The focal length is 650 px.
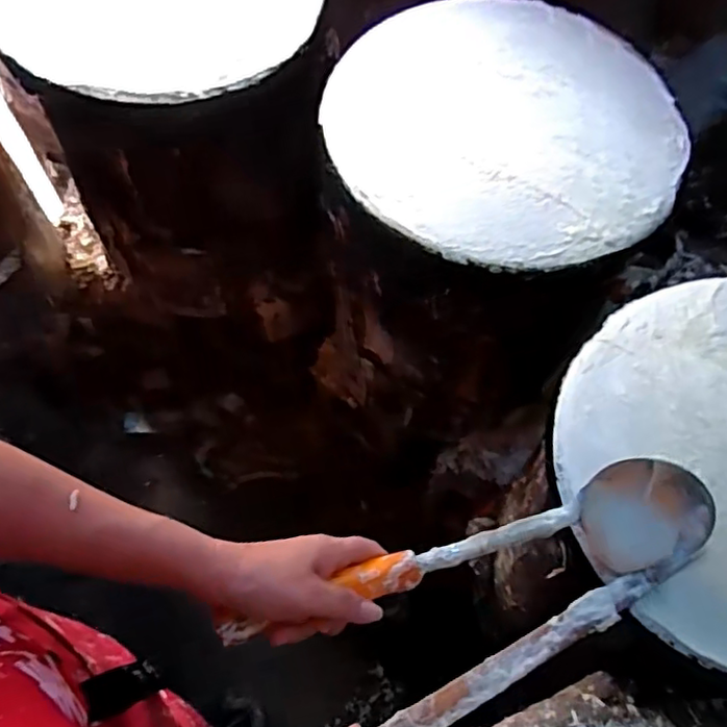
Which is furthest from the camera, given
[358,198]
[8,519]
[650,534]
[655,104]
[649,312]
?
[655,104]

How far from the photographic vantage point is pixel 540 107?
76.3 cm

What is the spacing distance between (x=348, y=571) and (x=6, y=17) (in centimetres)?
76.7

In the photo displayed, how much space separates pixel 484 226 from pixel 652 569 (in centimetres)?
36.1

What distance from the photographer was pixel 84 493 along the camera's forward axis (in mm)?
368

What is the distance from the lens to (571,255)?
0.676 metres

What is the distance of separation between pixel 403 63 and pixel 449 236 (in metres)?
0.236

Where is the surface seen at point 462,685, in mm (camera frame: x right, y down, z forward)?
(78, 253, 464)

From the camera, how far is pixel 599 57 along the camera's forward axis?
32.53 inches

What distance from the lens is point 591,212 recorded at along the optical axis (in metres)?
0.700

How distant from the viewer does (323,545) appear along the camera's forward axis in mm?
411

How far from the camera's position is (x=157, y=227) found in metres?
0.942

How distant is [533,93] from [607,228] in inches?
6.98

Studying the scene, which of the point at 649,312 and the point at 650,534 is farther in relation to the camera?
the point at 649,312

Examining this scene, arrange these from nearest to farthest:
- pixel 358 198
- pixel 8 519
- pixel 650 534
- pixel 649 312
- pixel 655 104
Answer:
1. pixel 8 519
2. pixel 650 534
3. pixel 649 312
4. pixel 358 198
5. pixel 655 104

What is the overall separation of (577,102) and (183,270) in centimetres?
55.8

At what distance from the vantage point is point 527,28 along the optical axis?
0.838 m

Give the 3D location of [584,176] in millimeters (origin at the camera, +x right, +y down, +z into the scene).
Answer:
(222, -173, 719)

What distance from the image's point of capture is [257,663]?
3.997 feet

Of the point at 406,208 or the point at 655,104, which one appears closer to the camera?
the point at 406,208

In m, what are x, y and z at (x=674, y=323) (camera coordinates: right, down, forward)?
(0.285, -0.027, 0.625)

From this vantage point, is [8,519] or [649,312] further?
[649,312]

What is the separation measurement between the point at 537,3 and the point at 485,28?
0.293 ft
